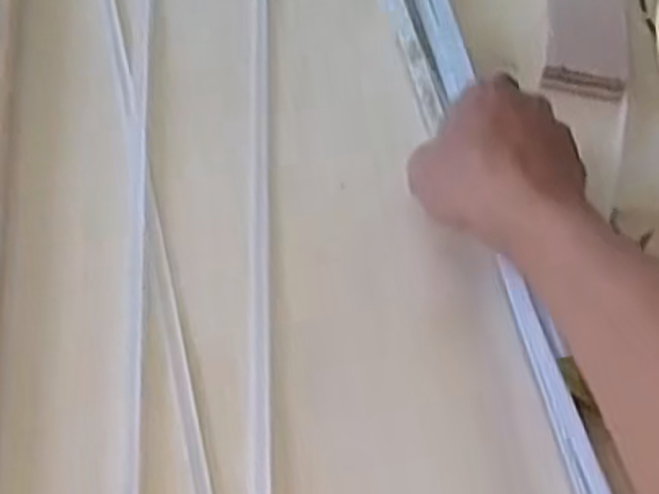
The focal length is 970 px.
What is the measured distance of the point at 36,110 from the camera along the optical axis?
560 mm

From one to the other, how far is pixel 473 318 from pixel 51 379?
19.7cm

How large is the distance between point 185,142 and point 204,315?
0.118 metres

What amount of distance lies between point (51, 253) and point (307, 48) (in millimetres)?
205

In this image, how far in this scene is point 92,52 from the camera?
592 mm

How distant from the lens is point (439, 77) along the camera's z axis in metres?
0.564

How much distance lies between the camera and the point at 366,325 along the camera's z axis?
47.2 centimetres

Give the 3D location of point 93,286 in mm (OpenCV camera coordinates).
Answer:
(-113, 19, 479)

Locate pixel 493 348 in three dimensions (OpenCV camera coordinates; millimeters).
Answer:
(78, 48, 460)

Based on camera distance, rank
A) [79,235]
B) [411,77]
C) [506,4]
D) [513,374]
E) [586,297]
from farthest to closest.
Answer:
[506,4], [411,77], [79,235], [513,374], [586,297]

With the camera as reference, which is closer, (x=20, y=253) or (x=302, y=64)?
(x=20, y=253)

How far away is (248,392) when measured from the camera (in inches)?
17.62

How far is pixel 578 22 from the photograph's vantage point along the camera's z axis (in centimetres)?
60.6

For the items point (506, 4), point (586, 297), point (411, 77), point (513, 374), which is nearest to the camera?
point (586, 297)

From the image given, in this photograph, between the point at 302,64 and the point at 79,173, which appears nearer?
the point at 79,173

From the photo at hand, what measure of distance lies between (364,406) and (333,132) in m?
0.173

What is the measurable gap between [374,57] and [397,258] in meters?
0.150

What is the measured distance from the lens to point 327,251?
497 millimetres

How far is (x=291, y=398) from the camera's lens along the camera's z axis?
0.446 metres

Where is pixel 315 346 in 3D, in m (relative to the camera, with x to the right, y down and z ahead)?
(-0.006, 0.047, 0.465)

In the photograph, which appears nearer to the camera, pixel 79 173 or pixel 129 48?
pixel 79 173

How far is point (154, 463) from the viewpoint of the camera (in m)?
0.419
